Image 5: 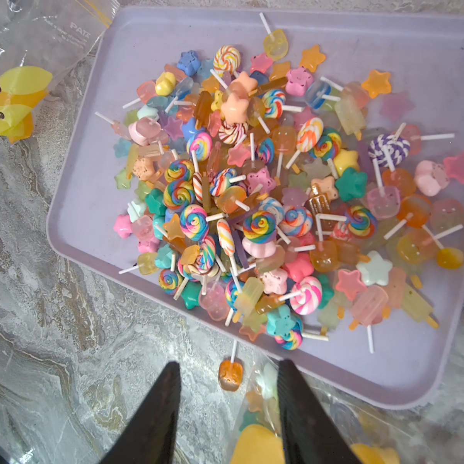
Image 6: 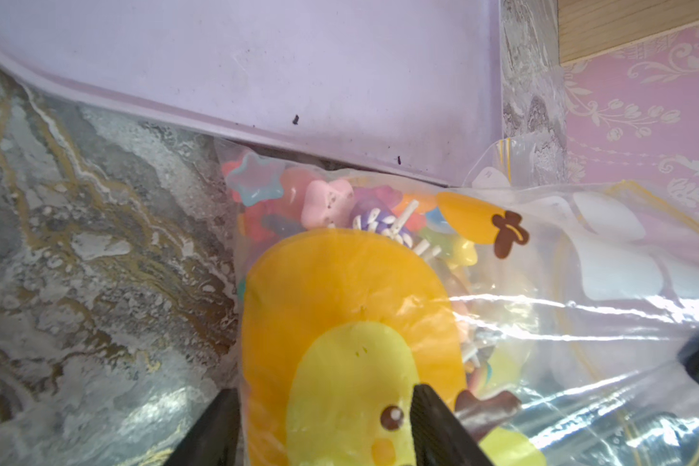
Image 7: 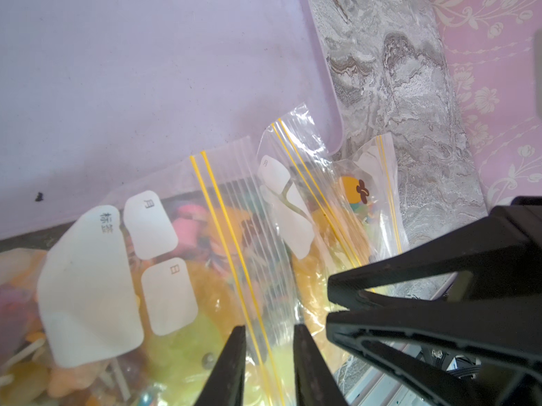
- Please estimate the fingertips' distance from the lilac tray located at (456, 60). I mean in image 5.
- 264 mm
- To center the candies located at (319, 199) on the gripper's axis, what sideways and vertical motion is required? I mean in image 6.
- left: 2 mm; up: 47 mm
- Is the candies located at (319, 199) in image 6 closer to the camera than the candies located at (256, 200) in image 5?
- yep
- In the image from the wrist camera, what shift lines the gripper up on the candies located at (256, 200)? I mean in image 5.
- right: 20 mm; up: 22 mm
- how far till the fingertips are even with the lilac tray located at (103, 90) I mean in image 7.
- 106 mm
